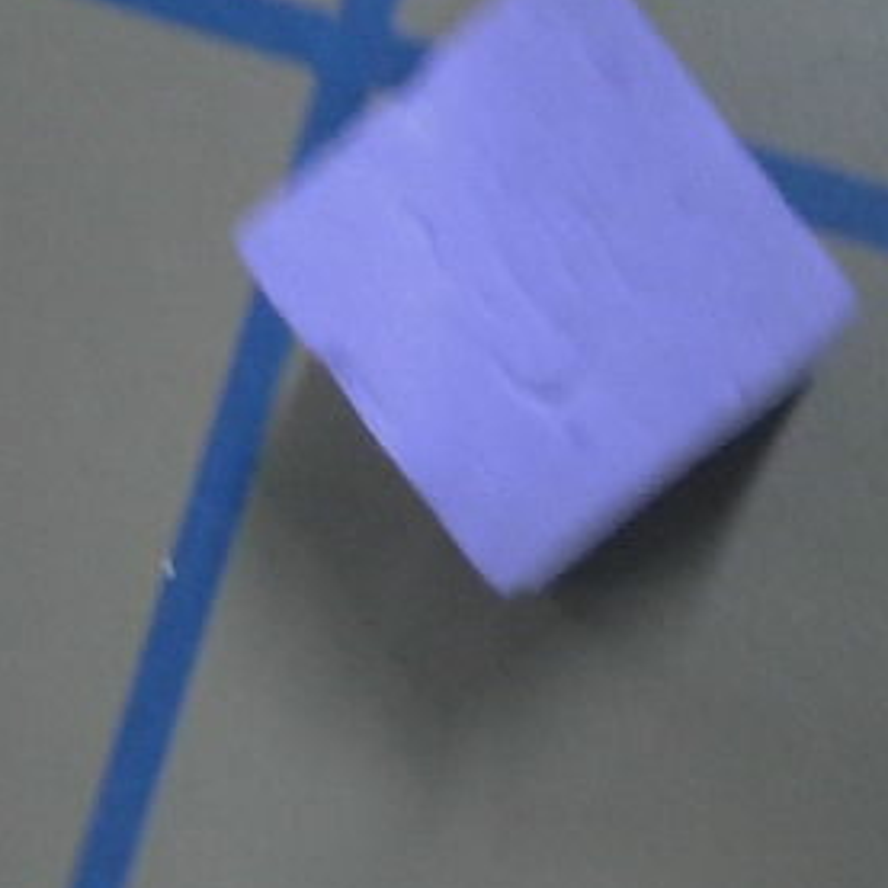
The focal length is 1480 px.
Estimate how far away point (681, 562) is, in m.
0.247
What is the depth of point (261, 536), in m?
0.256
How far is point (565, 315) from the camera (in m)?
0.196
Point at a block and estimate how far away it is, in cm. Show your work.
Position in the image: (552, 280)
Opposite edges: (404, 90), (691, 459)
Size in pixels = sqrt((691 - 404)**2 + (459 - 90)**2) = 467 px
Actual size ~ 6.3 cm
Distance = focal length * actual size / size in pixels = 1480 * 6.3 / 467 = 20.0 cm
